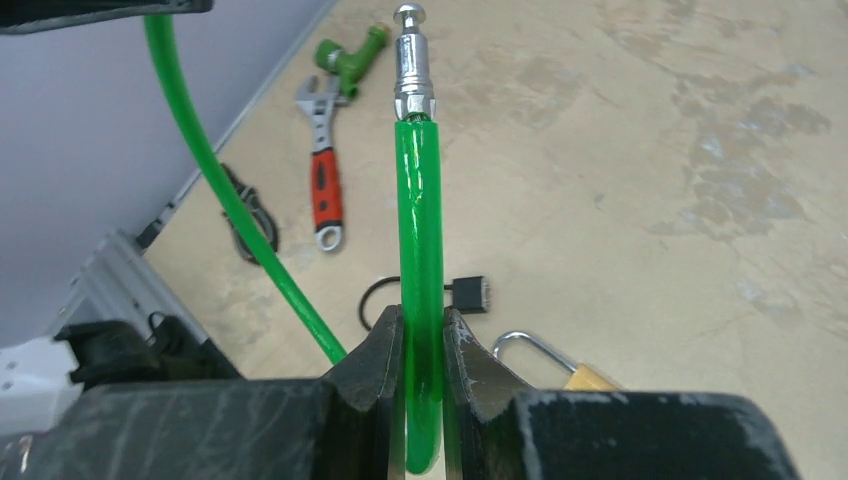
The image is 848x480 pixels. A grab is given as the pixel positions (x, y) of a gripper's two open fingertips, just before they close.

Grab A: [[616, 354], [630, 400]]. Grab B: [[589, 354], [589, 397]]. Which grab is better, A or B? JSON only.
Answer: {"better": "B", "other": "misses"}

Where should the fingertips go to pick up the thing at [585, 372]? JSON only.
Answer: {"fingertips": [[586, 353], [588, 397]]}

